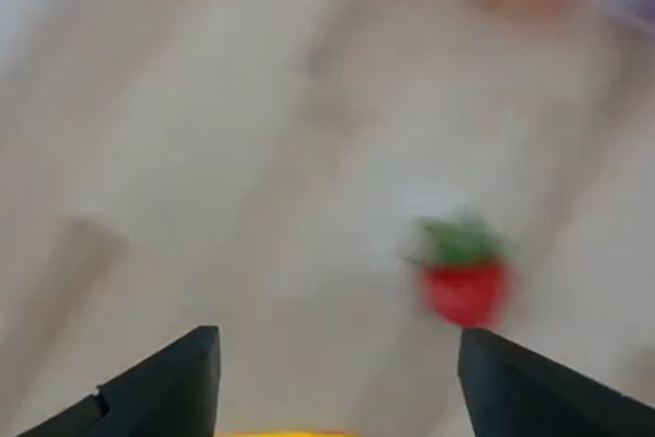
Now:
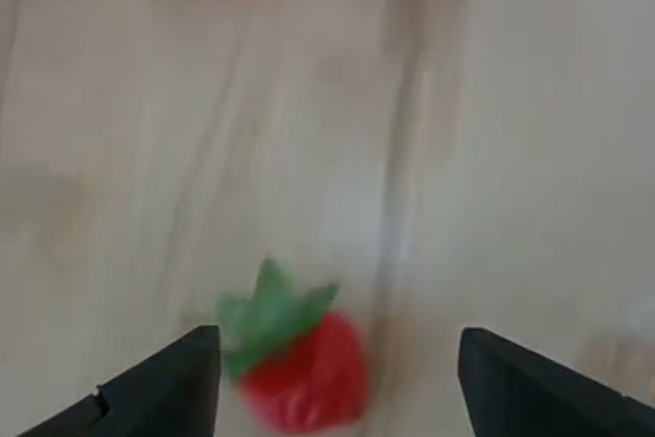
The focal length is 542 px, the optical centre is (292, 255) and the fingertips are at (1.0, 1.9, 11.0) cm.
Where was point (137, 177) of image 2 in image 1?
[400, 127]
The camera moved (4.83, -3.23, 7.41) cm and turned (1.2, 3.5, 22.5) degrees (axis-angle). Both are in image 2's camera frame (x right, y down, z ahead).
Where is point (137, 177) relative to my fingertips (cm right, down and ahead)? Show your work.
In image 1: (400, 127)
Lens distortion: small
Corrected for the turn = (400, 127) rotated by (-1.2, -3.5, -22.5) degrees = (312, 115)
Disparity in x = 312 - 137 = 175 px
Pixels from centre = 312 - 292 = 20 px
Depth = (focal length * move right - pixels from centre * move ahead) / disparity = (542 * 4.83 - 20 * 7.41) / 175 = (2617.86 - 148.2) / 175 = 2469.66 / 175 = 14.1 cm
Right of the camera = (x - centre x) * depth / focal length = (137 - 292) * 14.1 / 542 = -4.0 cm
Down from the camera = (y - centre y) * depth / focal length = (177 - 255) * 14.1 / 542 = -2.0 cm
From the fingertips = (right, down, depth) - fingertips = (-4.0, -2.0, 14.1) - (1.0, 1.9, 11.0) = (-5.0, -3.9, 3.1) cm
Between the fingers? no
